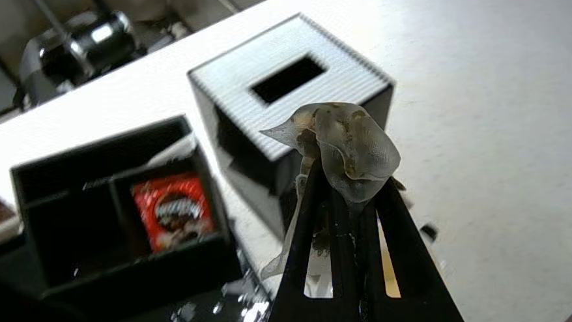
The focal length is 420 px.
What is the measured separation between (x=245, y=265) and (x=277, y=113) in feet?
0.550

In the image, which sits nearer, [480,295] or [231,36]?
[480,295]

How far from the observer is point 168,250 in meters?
0.372

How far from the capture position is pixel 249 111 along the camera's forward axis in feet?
1.179

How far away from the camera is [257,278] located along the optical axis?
0.421m

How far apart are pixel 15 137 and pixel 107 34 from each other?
784 millimetres

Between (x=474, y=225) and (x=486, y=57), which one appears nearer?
(x=474, y=225)

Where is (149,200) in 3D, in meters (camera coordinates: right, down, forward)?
(-0.129, 0.038, 0.410)

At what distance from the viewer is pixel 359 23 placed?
0.656 meters

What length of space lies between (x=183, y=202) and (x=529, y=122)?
437 millimetres

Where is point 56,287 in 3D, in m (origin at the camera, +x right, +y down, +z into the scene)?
(-0.195, 0.108, 0.366)

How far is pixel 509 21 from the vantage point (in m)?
0.644

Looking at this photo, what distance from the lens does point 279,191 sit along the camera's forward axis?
0.359 m

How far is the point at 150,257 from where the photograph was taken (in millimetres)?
372

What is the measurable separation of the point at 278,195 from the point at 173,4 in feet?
5.199

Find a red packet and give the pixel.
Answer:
(170, 209)

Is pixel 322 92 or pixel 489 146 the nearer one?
pixel 322 92

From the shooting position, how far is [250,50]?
40.3 centimetres
